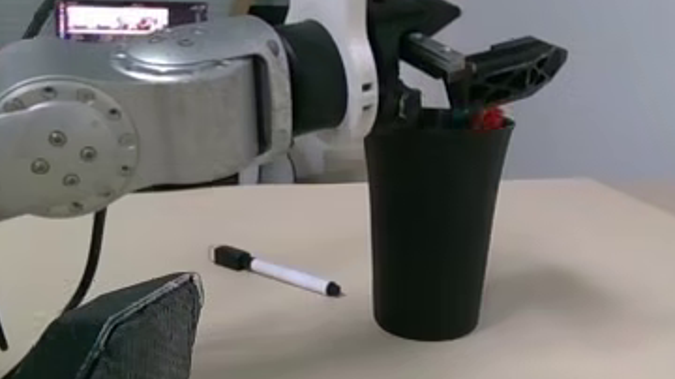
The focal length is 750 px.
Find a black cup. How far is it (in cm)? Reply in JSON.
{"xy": [434, 173], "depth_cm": 35.5}
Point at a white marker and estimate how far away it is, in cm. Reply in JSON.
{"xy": [229, 257], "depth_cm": 48.8}
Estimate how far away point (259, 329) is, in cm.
40.8
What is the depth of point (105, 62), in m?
0.257
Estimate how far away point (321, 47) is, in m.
0.298
